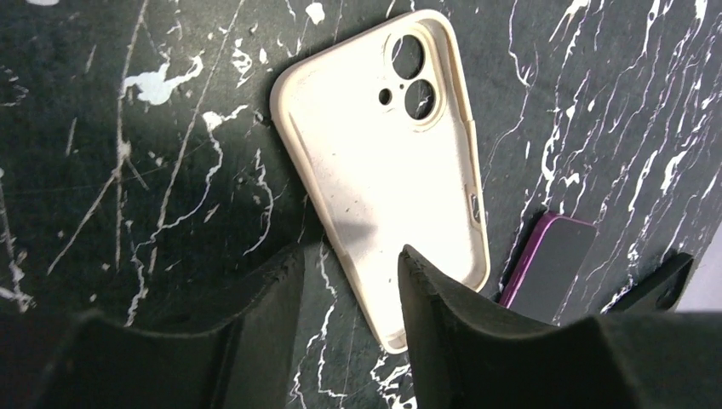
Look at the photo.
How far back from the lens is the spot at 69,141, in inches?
Depth: 3.9in.

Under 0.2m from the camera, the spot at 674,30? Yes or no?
No.

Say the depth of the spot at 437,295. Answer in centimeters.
About 9.0cm from the camera.

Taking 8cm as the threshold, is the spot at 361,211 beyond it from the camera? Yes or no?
Yes.

